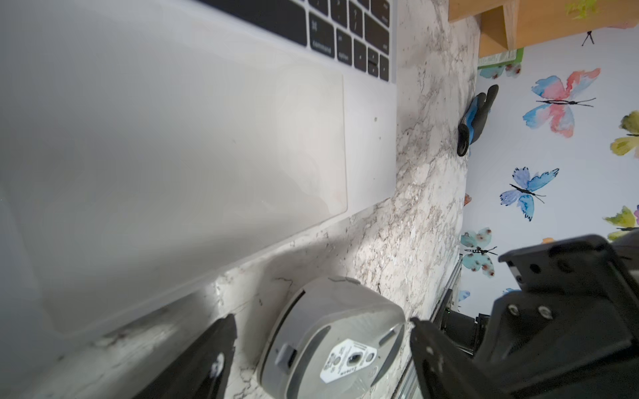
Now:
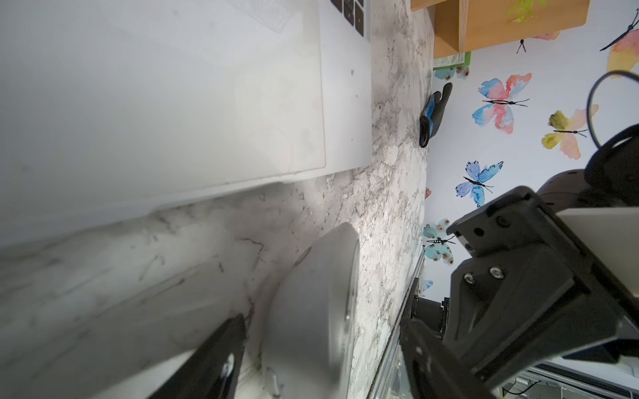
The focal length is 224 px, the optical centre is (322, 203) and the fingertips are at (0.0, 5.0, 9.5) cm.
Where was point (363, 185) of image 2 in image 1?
[388, 210]
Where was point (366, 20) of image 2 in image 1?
[392, 65]
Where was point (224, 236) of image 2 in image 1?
[263, 279]
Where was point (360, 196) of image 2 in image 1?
[384, 221]
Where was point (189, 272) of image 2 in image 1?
[239, 308]
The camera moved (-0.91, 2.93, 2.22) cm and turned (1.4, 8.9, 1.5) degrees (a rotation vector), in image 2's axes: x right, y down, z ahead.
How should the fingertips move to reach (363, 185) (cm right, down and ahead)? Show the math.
In image 1: (388, 210)
Lens distortion: small
Without the rotation = (388, 210) rotated by (-1.4, -8.9, -1.5) degrees = (352, 214)
Disparity in y = 214 - 185 = 29 px
Pixels from centre = 214 - 203 = 11 px
Depth = (focal length · move down - pixels from centre · move ahead) / disparity = (224 · 2.93 - 11 · 2.22) / 29 = (656.32 - 24.42) / 29 = 631.9 / 29 = 21.8 cm
Right of the camera = (x - centre x) · depth / focal length = (363 - 322) · 21.8 / 224 = 4.0 cm
Down from the camera = (y - centre y) · depth / focal length = (185 - 203) · 21.8 / 224 = -1.8 cm
Offset = (right, down, depth) - fingertips = (4.0, -1.8, 21.8) - (0.0, 5.0, 9.5) = (4.0, -6.8, 12.3) cm
If I closed now, would that point be between the fingertips? no
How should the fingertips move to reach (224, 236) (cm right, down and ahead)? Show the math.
In image 1: (263, 279)
Lens distortion: small, but non-square pixels can throw off triangulation
Estimated depth ≈ 9.0 cm
Right of the camera = (x - centre x) · depth / focal length = (224 - 322) · 9.0 / 224 = -3.9 cm
Down from the camera = (y - centre y) · depth / focal length = (236 - 203) · 9.0 / 224 = 1.3 cm
Offset = (right, down, depth) - fingertips = (-3.9, 1.3, 9.0) - (0.0, 5.0, 9.5) = (-3.9, -3.7, -0.5) cm
If I closed now, would that point be between the fingertips? no
